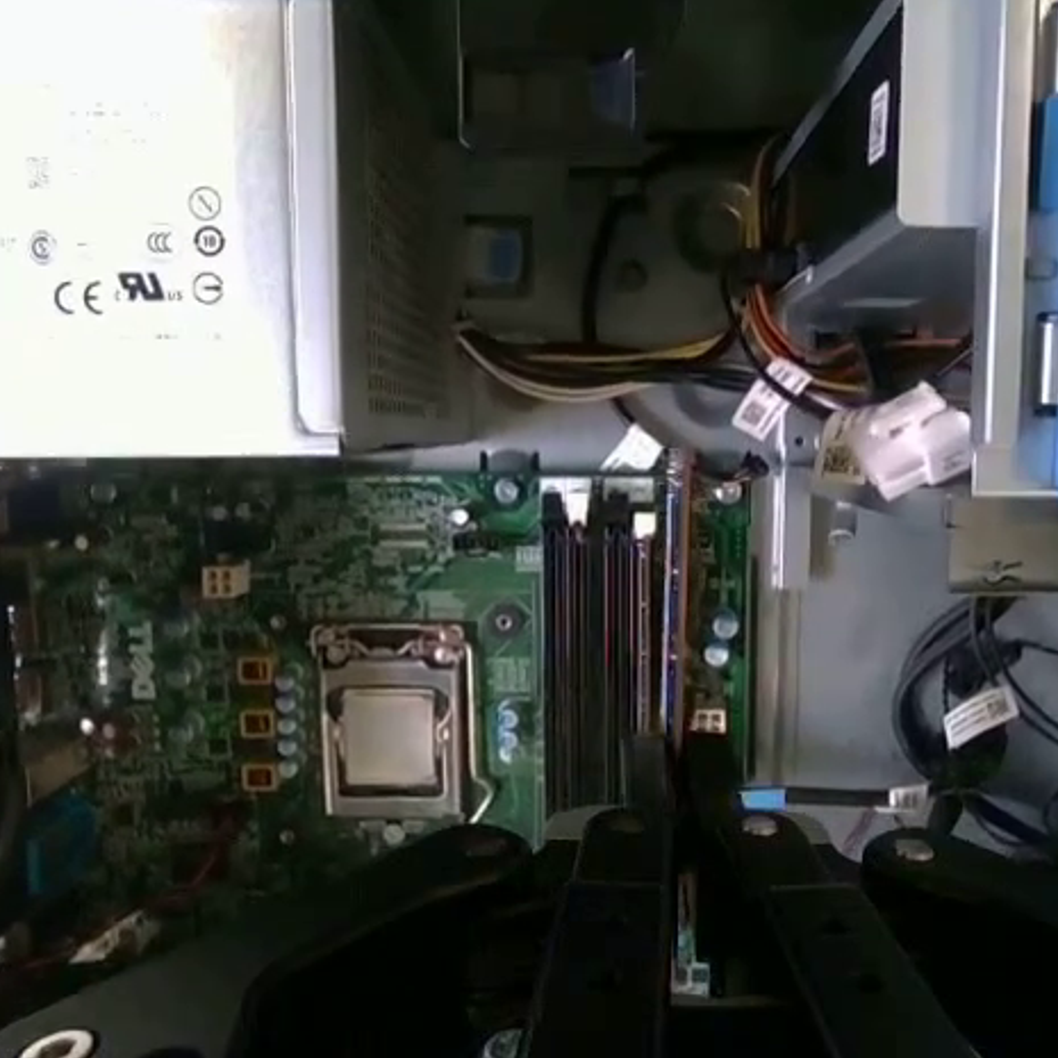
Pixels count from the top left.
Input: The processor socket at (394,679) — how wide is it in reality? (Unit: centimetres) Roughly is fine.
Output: Approx. 5 cm.
